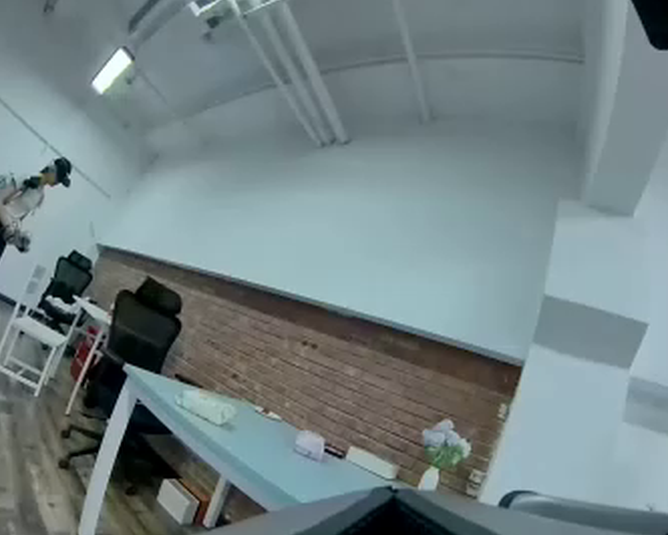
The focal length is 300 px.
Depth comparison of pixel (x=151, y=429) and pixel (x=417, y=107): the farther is pixel (x=417, y=107).
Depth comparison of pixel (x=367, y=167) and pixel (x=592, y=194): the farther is pixel (x=367, y=167).
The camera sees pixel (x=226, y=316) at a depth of 2.15 metres.
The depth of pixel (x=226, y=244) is 2.42 metres.
